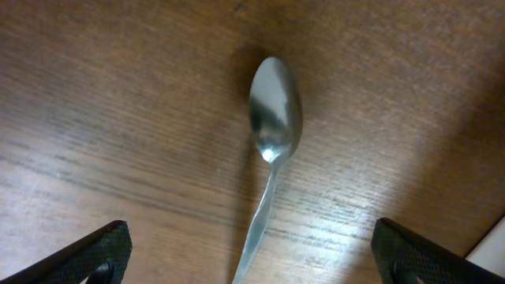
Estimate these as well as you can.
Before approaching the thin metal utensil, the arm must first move 0.01 m to the right and 0.04 m up.
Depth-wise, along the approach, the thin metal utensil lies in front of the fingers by 0.03 m.
